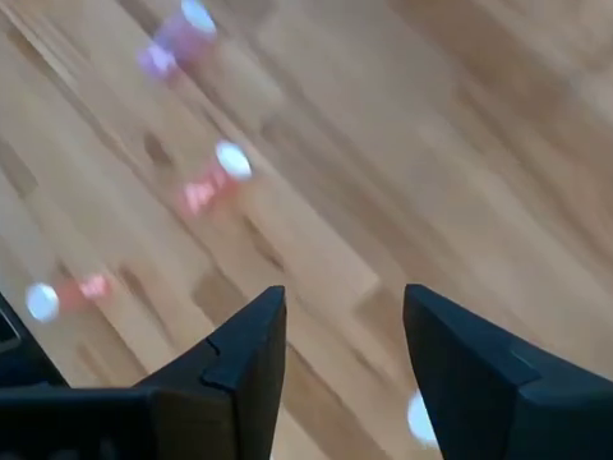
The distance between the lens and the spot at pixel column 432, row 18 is 26.2 centimetres.
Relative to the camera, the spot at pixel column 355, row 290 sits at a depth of 30.1 centimetres.
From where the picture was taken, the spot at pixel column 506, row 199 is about 26.0 centimetres away.
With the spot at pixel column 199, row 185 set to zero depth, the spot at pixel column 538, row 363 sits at -27.1 centimetres.
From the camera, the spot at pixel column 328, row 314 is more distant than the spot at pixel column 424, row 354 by 21.9 centimetres.
